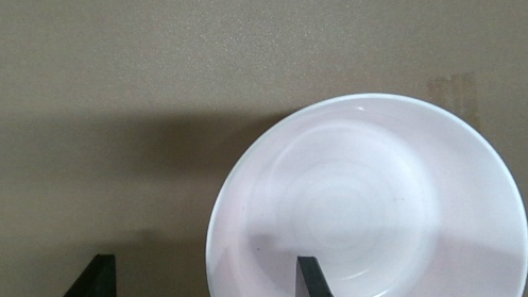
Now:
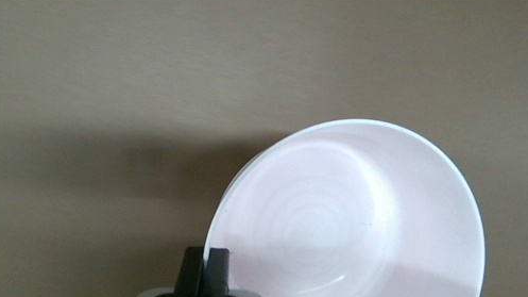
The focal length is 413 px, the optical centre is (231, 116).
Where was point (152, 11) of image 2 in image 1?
out of view
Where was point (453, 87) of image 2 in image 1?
out of view
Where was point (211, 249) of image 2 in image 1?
on the gripper
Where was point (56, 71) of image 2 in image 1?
[331, 1]
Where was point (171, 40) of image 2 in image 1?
out of view
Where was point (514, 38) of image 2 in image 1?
out of view
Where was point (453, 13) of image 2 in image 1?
out of view
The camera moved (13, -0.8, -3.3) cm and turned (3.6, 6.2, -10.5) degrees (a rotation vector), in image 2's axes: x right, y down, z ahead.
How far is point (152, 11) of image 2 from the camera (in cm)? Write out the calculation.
In image 1: out of view, so can't triangulate
Depth ≈ 23.4 cm
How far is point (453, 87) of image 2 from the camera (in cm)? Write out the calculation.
In image 1: out of view, so can't triangulate
Depth ≈ 25.6 cm
